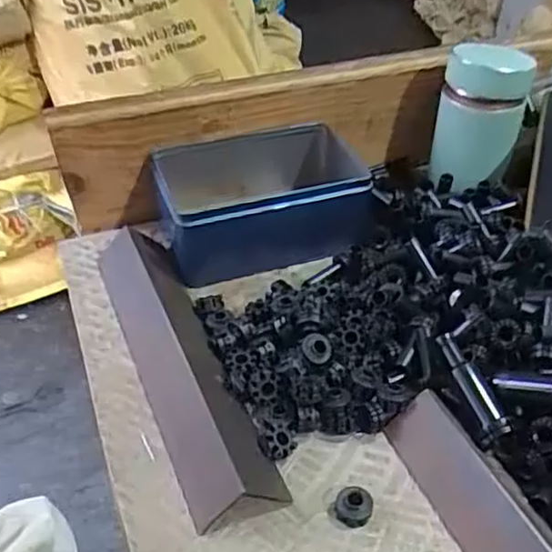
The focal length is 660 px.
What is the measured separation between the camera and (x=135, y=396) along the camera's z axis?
401 millimetres

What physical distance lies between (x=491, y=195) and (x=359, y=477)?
10.54 inches

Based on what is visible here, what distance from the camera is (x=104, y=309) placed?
464mm

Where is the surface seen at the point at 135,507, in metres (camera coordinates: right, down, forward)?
(-0.072, 0.119, 0.336)

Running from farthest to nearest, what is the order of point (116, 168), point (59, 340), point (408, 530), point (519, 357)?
1. point (59, 340)
2. point (116, 168)
3. point (519, 357)
4. point (408, 530)

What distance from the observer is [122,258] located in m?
0.489

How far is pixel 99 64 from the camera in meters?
1.490

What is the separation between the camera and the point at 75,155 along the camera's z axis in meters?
0.494

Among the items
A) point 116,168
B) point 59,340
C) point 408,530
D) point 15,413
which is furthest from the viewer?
point 59,340

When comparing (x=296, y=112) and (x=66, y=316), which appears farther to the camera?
(x=66, y=316)

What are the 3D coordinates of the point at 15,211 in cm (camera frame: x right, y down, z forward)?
(-61.9, -15.2, 161.3)

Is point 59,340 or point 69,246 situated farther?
point 59,340

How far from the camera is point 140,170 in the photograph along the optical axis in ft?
1.690

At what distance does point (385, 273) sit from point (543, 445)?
0.163 m

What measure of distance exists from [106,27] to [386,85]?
3.406 feet

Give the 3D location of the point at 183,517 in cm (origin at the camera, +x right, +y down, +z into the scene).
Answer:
(-4.7, 12.4, 33.4)

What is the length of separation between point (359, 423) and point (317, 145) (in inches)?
10.25

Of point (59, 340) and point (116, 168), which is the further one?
point (59, 340)

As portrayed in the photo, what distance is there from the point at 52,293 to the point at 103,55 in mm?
646

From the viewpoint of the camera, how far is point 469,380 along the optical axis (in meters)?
0.354

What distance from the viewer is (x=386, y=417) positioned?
0.369 meters

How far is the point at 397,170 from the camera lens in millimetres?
608

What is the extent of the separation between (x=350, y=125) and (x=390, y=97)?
40 millimetres
